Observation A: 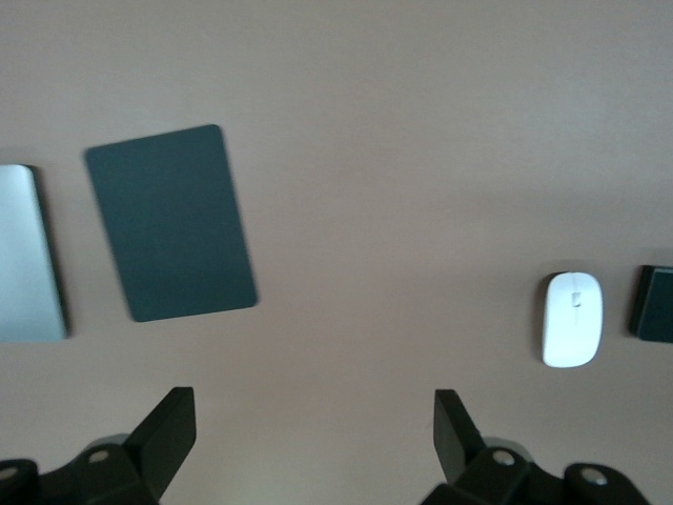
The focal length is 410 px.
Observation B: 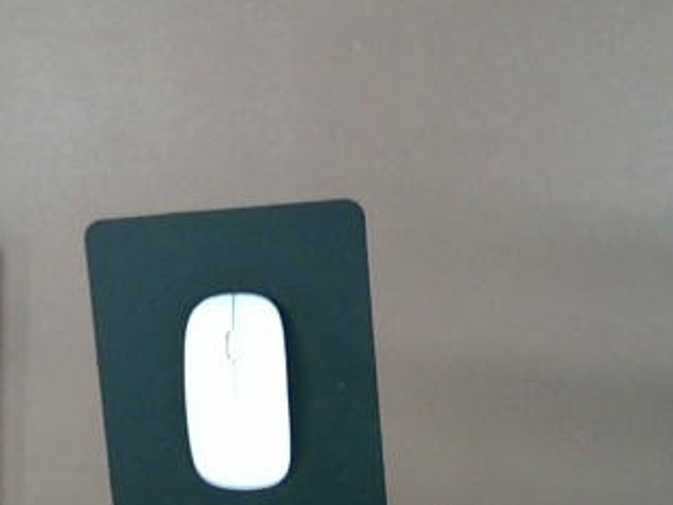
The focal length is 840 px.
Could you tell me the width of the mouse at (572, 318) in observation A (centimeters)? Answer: 6.1 cm.
